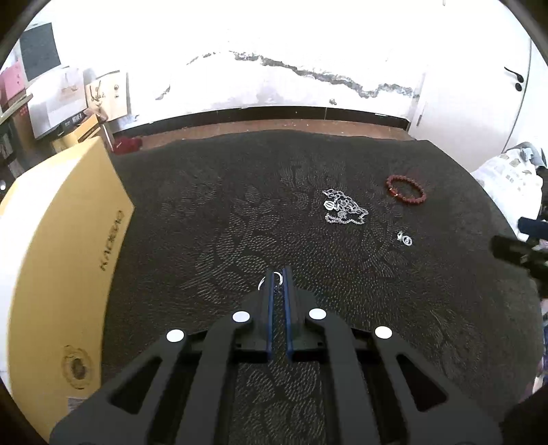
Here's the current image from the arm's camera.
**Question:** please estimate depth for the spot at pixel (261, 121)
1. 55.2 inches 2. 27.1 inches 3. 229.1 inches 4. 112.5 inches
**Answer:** 1.

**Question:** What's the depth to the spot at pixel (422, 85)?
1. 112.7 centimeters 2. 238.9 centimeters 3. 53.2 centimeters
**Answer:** 1.

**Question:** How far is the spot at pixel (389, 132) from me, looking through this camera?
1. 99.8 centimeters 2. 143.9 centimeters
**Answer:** 2.

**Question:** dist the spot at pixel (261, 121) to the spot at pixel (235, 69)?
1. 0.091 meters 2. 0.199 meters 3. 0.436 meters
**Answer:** 3.

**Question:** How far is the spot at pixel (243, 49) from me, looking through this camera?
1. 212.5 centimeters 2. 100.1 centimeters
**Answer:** 2.

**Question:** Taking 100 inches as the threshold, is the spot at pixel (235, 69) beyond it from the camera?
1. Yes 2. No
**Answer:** 2.

